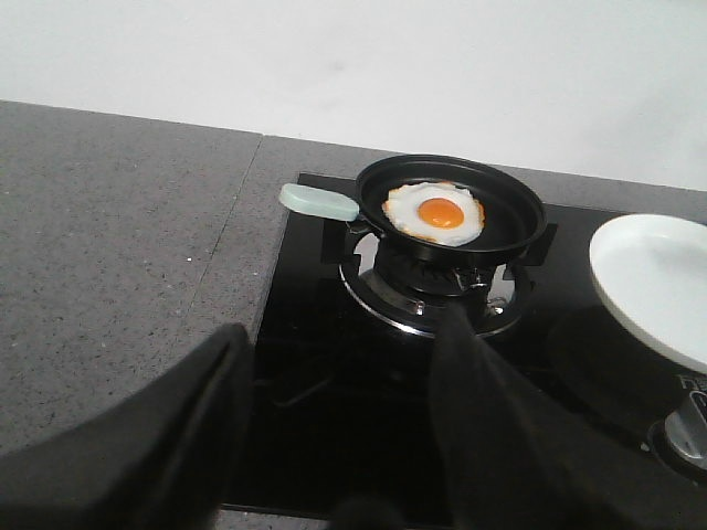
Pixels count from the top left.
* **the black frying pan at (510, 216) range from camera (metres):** 0.49
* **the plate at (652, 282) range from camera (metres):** 0.43
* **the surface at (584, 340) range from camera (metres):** 0.47
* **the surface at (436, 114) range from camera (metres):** 0.71
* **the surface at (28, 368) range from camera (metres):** 0.38
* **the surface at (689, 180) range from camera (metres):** 0.75
